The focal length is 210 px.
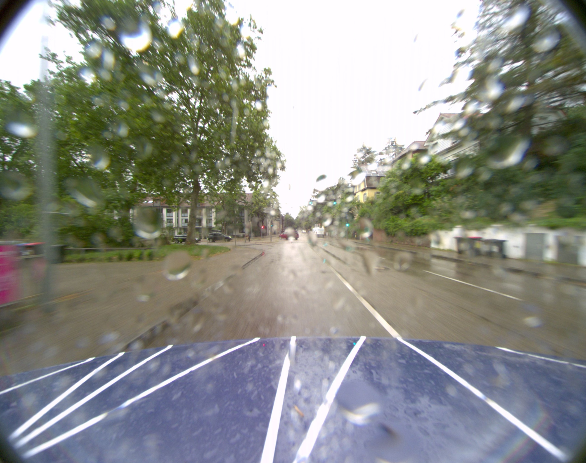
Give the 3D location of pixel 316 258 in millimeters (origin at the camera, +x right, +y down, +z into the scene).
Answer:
(1303, 1428, 11779)

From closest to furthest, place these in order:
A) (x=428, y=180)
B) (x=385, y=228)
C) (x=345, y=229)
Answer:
(x=385, y=228), (x=428, y=180), (x=345, y=229)

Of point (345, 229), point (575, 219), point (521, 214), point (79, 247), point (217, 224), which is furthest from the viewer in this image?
point (217, 224)

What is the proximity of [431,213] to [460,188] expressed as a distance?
3961 mm

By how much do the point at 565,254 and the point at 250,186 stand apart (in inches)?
699

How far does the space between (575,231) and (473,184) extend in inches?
364

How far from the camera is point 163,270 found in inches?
326

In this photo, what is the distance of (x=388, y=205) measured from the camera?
29.9 m

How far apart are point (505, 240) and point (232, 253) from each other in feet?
51.7

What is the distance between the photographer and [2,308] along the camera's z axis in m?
3.07

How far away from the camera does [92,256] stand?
1156 centimetres

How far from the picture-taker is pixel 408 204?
73.5 feet

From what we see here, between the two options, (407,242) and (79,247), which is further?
(407,242)

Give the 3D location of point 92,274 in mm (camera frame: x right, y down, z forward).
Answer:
(-7661, 1541, 7833)

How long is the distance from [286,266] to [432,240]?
40.8ft

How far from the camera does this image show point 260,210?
2181 inches

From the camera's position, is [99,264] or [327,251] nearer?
[99,264]

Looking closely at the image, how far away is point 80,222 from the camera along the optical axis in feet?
41.5

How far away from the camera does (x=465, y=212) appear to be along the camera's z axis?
1499 cm

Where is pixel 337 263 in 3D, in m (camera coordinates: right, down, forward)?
(2.04, 1.41, 9.67)

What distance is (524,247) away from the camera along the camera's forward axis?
960cm

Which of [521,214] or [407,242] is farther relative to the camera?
[407,242]

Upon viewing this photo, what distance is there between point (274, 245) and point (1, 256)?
19.6 meters
